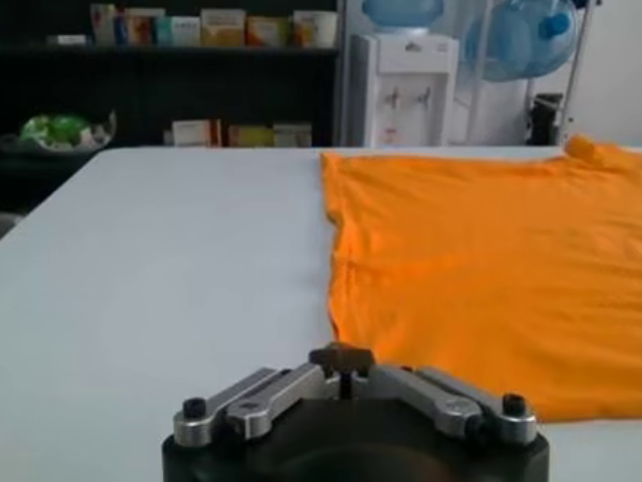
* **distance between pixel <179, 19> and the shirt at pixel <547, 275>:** 164 centimetres
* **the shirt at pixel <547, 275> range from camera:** 37 centimetres
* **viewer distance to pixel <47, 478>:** 21 centimetres
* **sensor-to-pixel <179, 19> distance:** 165 centimetres
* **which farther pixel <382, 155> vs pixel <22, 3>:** Pixel <22, 3>
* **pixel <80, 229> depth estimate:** 43 centimetres
